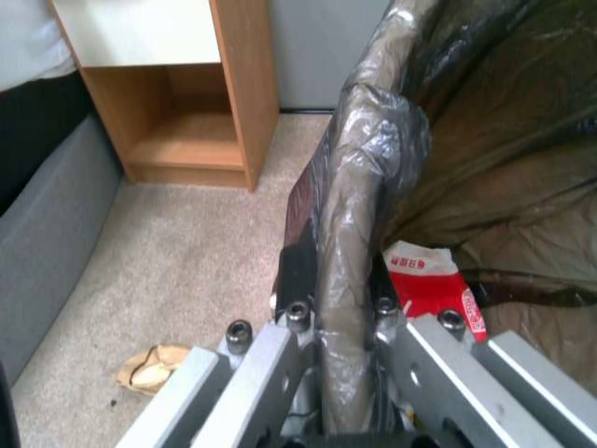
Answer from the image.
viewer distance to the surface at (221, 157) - 0.870 m
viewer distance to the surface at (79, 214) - 0.769 m
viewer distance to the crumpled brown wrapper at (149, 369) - 0.558 m
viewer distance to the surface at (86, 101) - 0.801 m
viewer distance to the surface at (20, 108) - 0.638 m
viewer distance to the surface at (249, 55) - 0.771 m
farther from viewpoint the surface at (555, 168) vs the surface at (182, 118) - the surface at (182, 118)
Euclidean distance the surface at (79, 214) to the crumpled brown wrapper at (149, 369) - 0.415 m
